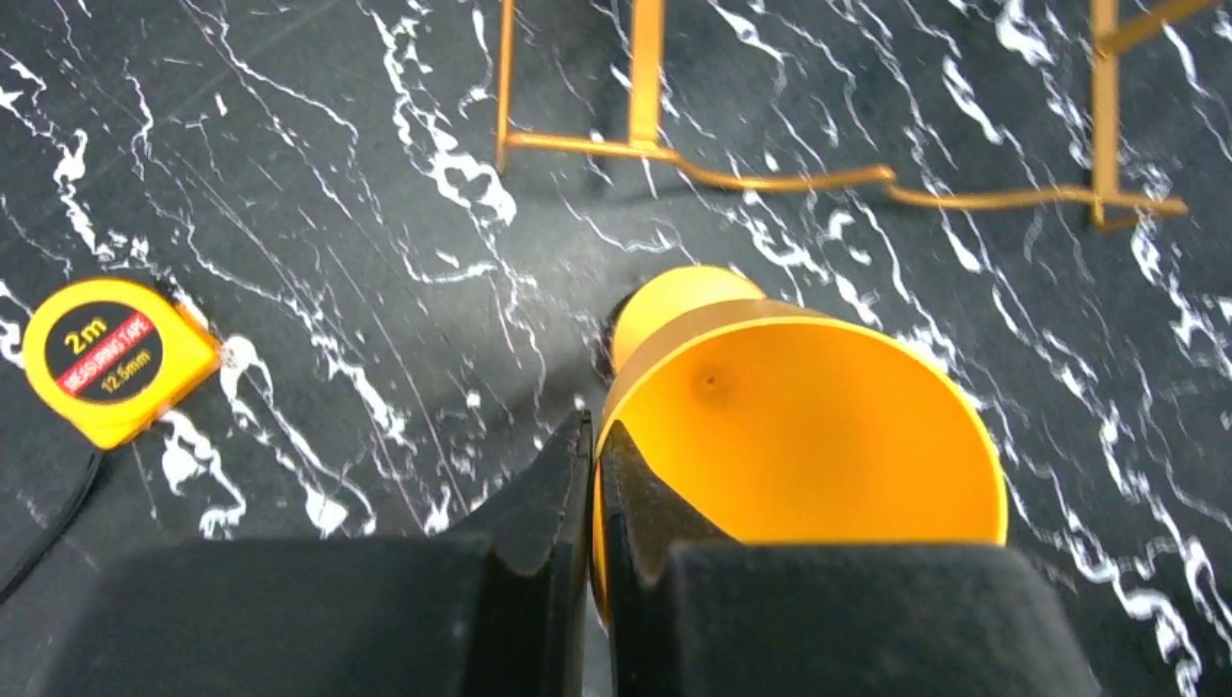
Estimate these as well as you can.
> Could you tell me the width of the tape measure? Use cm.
5.7 cm
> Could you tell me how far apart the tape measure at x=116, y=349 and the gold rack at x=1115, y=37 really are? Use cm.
46.0 cm
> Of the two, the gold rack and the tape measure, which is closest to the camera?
the tape measure
